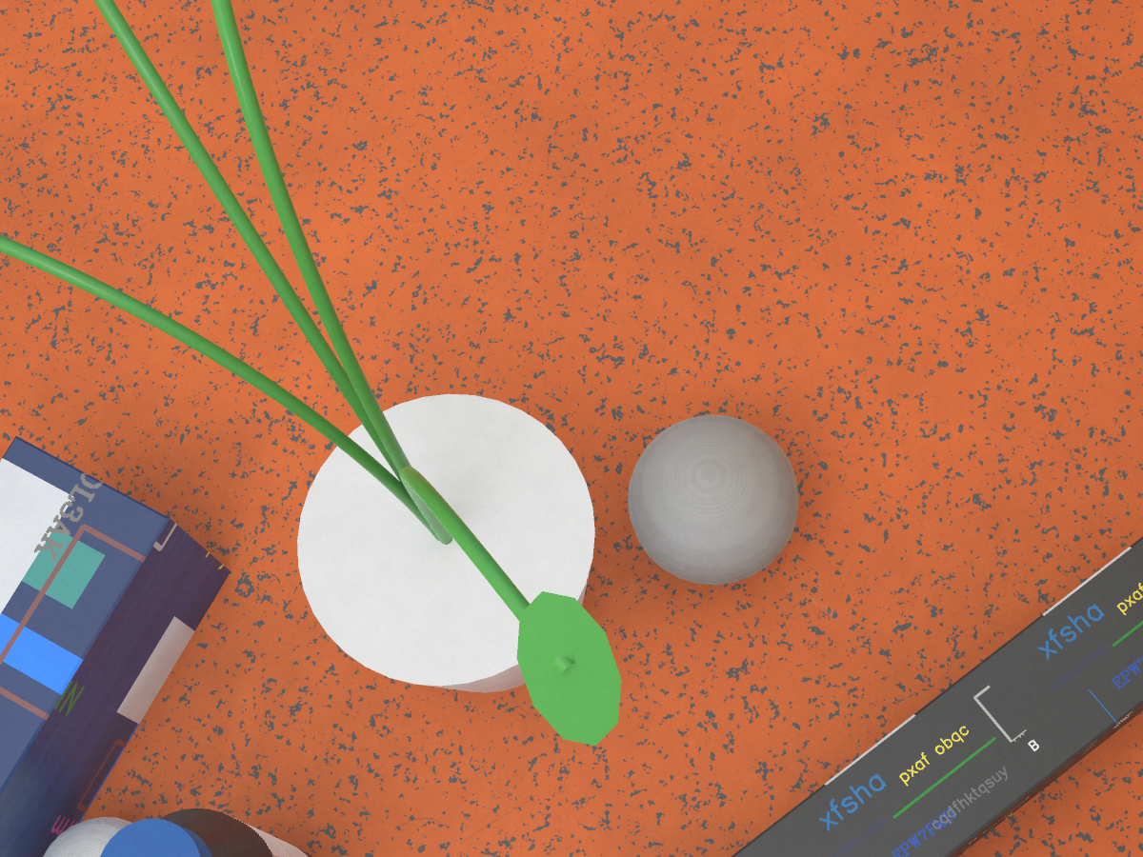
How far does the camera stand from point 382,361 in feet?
2.400

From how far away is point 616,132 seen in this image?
749 mm

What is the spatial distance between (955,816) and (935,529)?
10.9 cm

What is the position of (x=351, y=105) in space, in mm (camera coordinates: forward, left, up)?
(766, 84, 123)

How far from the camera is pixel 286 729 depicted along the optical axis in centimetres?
69.3

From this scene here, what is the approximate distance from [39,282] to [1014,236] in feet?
1.185

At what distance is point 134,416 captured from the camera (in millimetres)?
736

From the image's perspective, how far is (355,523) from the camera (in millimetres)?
624

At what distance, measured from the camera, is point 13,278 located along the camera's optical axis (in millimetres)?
760

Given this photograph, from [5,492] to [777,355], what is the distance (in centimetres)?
26.8

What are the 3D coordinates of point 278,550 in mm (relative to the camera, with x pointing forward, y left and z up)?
(713, 104, -43)

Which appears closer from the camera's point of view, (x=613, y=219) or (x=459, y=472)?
(x=459, y=472)

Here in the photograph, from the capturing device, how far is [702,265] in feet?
2.389

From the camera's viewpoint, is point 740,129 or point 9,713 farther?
point 740,129

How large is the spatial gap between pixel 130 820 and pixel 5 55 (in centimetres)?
30.8

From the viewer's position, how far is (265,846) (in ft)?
1.968

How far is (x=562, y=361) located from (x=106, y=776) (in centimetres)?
21.5

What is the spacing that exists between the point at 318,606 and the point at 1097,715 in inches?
9.56

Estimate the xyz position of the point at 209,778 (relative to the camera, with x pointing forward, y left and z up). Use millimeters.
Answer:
(691, 124, -120)

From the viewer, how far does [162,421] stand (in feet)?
2.410
